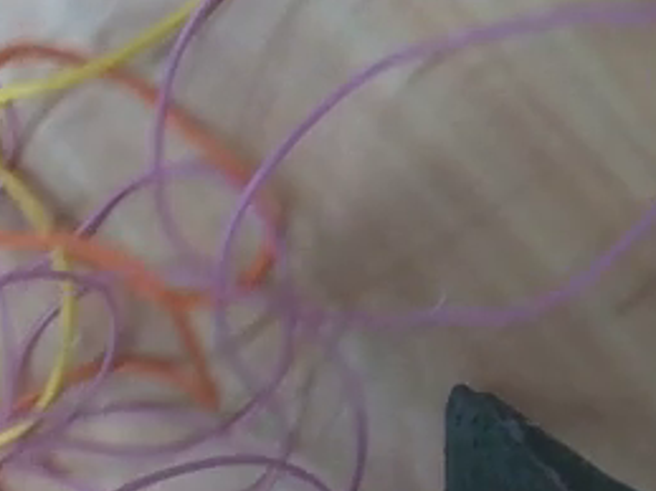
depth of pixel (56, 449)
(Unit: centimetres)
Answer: Roughly 17.9 centimetres.
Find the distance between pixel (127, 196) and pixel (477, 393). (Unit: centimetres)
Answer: Roughly 5.7 centimetres.
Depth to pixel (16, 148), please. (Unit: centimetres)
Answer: Roughly 16.1 centimetres.
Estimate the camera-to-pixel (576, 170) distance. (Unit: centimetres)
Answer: Roughly 14.0 centimetres.
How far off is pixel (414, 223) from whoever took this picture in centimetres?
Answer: Roughly 14.8 centimetres.
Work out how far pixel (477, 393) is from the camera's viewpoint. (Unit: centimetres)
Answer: Roughly 14.7 centimetres.
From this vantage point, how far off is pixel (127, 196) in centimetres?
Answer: Roughly 15.9 centimetres.
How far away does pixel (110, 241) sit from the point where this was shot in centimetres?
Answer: Roughly 16.2 centimetres.
